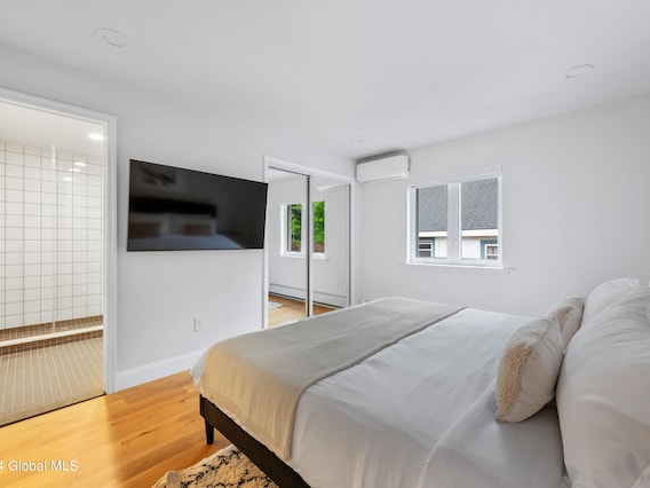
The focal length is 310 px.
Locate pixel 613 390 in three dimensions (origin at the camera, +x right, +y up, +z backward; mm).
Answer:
(670, -338, -701)

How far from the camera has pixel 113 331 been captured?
8.02 ft

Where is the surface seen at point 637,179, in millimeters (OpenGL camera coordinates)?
(2761, 570, -2667)

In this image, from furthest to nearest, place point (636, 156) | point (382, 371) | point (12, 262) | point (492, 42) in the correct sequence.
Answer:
point (12, 262) > point (636, 156) > point (492, 42) > point (382, 371)

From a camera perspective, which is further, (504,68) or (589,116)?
(589,116)

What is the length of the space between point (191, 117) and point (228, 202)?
846 millimetres

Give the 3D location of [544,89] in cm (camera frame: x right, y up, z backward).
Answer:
(185, 130, -256)

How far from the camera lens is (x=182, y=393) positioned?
8.02 feet

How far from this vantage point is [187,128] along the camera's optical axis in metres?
2.88

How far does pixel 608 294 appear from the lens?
1522 millimetres

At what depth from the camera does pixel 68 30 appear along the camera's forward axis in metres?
1.87

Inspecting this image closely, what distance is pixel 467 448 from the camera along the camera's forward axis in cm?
86

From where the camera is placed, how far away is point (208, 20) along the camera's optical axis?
1800mm

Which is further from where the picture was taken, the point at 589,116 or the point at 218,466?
the point at 589,116

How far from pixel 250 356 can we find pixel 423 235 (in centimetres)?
327

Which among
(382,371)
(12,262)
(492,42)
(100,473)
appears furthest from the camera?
(12,262)

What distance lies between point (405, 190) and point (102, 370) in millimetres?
3986

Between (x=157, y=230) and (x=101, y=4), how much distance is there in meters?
1.53

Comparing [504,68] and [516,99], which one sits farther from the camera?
[516,99]

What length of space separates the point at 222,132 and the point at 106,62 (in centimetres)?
107

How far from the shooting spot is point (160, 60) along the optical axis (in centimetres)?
219

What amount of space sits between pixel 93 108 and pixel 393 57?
229cm

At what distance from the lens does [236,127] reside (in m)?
3.24
